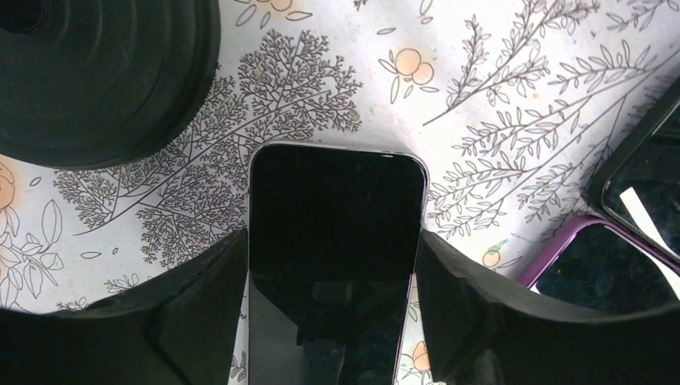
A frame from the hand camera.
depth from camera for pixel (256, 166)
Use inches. approx. 5.3 in
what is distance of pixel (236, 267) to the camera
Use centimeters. approx. 12.3 cm
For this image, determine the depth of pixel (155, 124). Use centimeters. approx. 12.7 cm
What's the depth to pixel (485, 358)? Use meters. approx. 0.082 m
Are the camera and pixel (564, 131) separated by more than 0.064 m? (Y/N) Y
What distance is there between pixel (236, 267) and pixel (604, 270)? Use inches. approx. 6.1 in
